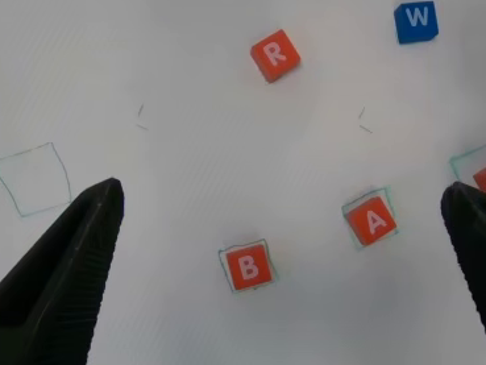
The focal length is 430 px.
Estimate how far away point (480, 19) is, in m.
0.38
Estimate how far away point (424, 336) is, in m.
0.36
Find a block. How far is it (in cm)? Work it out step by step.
Position in the image: (275, 57)
Endpoints: (265, 39), (286, 73)
Apparent span = sqrt((286 - 265)^2 + (73 - 39)^2) = 40 px
Actual span ≈ 3.1 cm
Depth = focal length * actual span / apparent span = 430 * 3.1 / 40 = 33.3 cm
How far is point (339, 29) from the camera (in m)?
0.36
